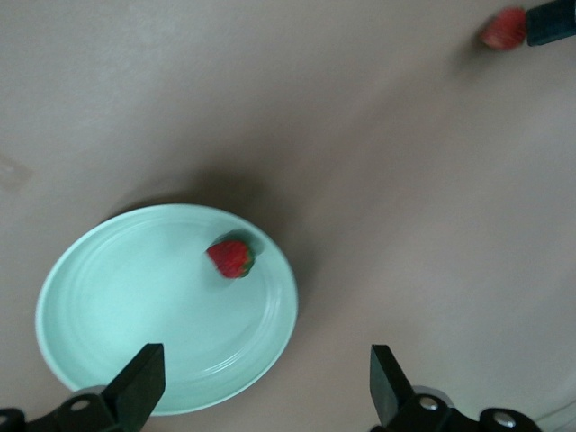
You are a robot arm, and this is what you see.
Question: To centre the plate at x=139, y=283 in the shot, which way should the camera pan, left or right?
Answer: left

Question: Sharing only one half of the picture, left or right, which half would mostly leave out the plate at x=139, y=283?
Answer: right

